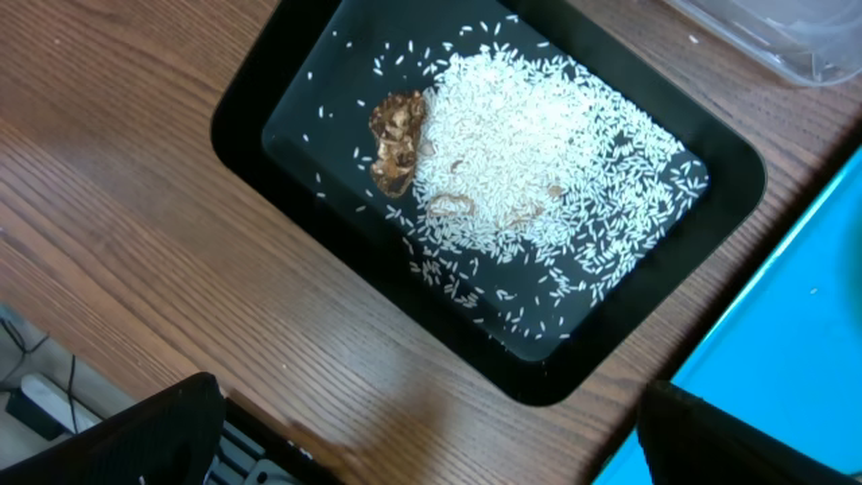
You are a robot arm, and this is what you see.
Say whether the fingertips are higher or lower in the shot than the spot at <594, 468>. higher
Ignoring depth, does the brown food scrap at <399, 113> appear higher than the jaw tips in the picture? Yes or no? yes
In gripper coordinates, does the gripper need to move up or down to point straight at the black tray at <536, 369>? down
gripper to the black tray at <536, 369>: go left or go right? right
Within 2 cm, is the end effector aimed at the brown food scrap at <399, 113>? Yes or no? no
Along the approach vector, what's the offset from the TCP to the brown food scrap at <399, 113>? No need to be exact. 19 cm
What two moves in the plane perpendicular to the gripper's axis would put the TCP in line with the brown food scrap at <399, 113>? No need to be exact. left by 2 cm / up by 3 cm
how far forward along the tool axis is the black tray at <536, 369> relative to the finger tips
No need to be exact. 15 cm
